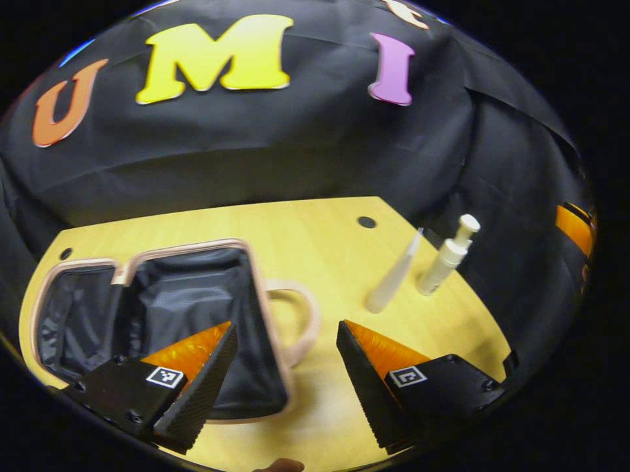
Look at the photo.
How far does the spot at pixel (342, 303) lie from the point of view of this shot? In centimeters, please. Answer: Roughly 32.7 centimeters from the viewpoint.
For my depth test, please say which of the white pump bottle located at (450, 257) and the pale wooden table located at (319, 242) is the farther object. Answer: The pale wooden table.
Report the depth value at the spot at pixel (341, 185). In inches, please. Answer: I'd say 22.8 inches.
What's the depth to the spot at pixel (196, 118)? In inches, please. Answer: Roughly 12.5 inches.
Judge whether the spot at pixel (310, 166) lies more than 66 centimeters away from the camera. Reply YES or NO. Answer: NO
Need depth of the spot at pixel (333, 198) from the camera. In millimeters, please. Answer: The camera is 605 millimeters from the spot at pixel (333, 198).
